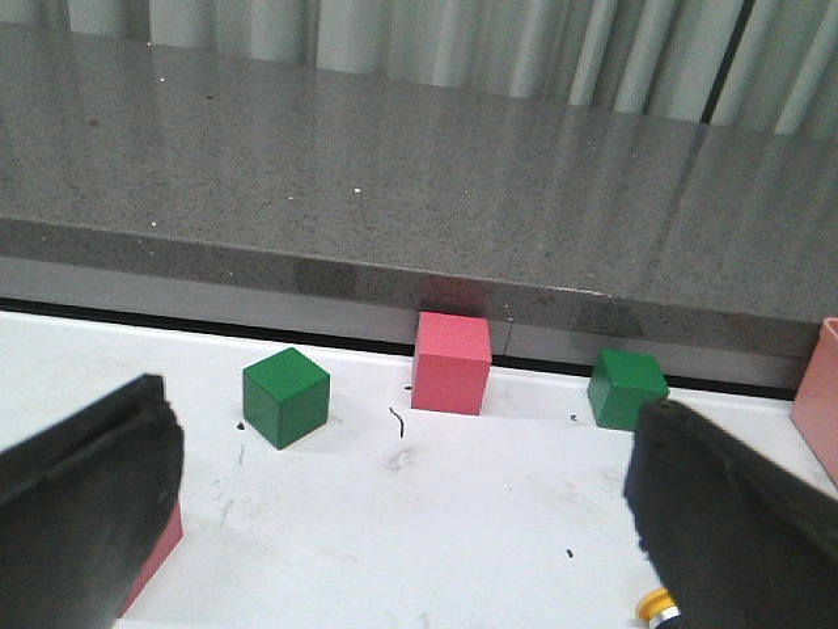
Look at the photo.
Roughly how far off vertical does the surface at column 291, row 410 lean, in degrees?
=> ~1 degree
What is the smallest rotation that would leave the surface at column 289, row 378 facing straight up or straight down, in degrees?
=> ~1 degree
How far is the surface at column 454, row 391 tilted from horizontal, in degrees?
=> ~90 degrees
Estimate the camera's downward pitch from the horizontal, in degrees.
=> ~34 degrees
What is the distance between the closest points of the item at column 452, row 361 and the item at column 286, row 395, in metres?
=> ~0.070 m
